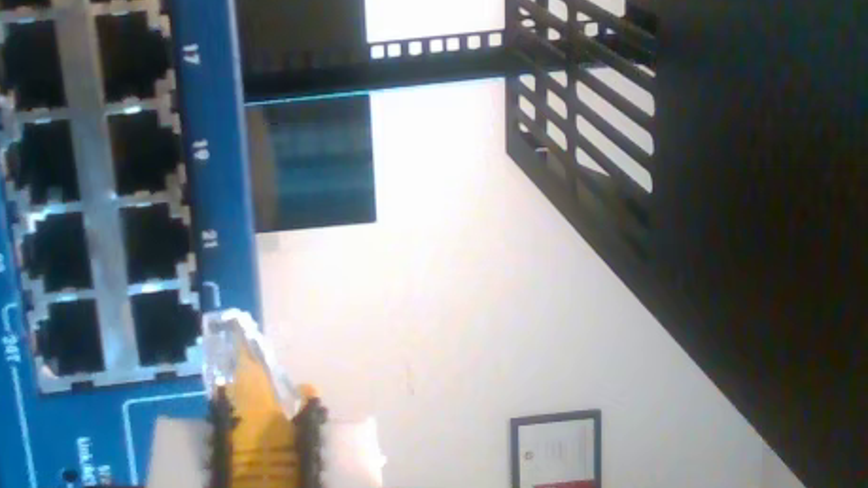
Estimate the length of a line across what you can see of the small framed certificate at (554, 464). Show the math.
True span ≈ 29.9 cm
Opposite edges: (511, 464), (600, 464)
Apparent span = 600 - 511 = 89 px
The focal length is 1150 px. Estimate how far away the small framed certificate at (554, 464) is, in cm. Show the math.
Distance from the camera = focal length * true span / apparent span = 1150 * 29.9 / 89 = 386.3 cm
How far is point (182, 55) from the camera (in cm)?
16.2
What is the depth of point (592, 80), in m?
0.476
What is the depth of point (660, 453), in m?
3.778
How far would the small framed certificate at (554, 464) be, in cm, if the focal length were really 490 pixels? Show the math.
Distance from the camera = focal length * true span / apparent span = 490 * 29.9 / 89 = 164.6 cm
